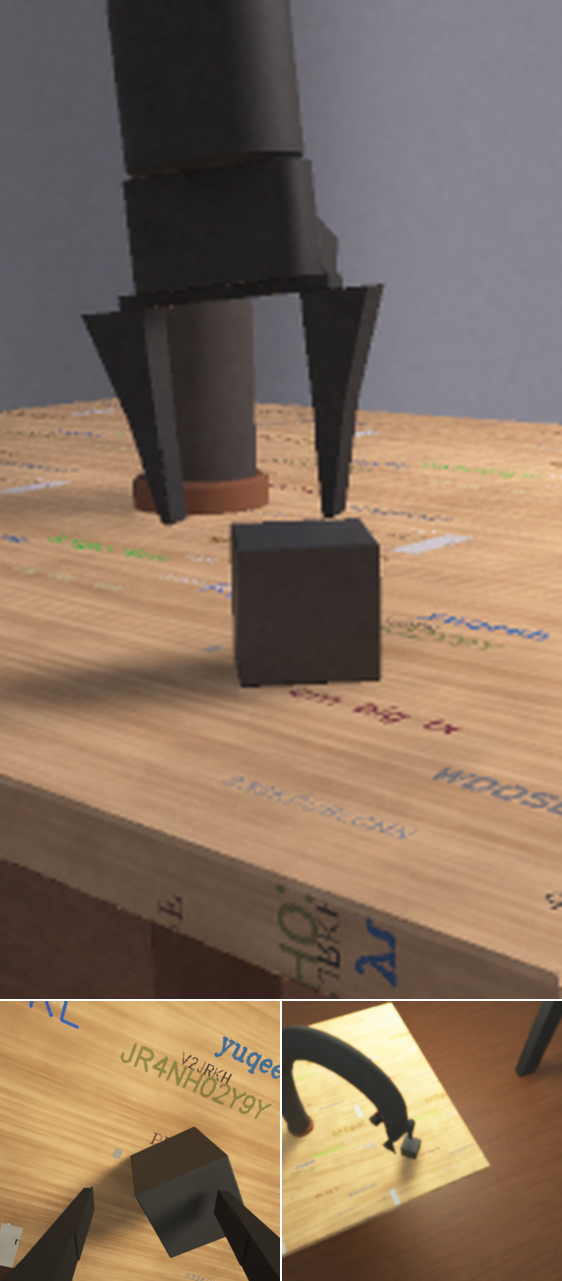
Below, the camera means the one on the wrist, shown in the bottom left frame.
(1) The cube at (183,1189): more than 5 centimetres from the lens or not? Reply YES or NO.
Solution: YES
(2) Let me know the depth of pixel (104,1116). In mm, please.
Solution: Around 152 millimetres
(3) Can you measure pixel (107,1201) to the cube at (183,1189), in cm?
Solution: Around 8.7 centimetres
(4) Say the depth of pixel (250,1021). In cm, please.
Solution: Around 13.9 centimetres
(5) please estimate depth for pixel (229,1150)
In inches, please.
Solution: Around 6.8 inches
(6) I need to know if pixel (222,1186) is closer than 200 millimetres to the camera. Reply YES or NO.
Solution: YES
